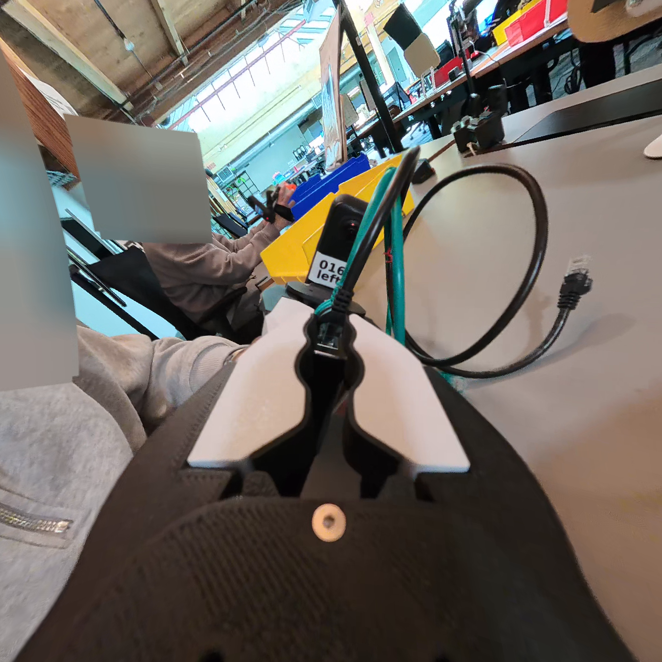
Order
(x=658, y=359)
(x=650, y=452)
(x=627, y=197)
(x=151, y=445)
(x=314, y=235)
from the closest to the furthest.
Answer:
(x=151, y=445), (x=650, y=452), (x=658, y=359), (x=627, y=197), (x=314, y=235)

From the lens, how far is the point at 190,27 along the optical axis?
14.367ft

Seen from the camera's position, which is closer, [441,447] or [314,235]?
[441,447]

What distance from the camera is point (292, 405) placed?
3.11 inches

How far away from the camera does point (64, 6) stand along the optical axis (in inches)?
116.64

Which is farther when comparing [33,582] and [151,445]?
[33,582]

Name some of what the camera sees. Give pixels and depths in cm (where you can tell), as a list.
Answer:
- yellow bin (304, 247): 45.2 cm
- blue bin (329, 179)
- black cord (541, 229)
- grey table (537, 430): 17.3 cm

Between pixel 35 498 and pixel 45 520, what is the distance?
0.054ft

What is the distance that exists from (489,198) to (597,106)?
0.240 metres

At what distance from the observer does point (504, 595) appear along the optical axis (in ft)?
0.140

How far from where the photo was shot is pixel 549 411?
0.578 feet

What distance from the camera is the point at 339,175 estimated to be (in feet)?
2.767

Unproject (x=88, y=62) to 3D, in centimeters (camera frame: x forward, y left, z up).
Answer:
(344.6, 301.4, 333.0)

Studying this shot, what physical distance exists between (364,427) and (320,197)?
3.032ft

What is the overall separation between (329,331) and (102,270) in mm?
1254

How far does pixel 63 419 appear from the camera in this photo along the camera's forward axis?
22.1cm

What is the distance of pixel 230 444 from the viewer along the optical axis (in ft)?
0.224

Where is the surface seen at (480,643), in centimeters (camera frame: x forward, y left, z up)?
(3.8, -2.1, -4.3)
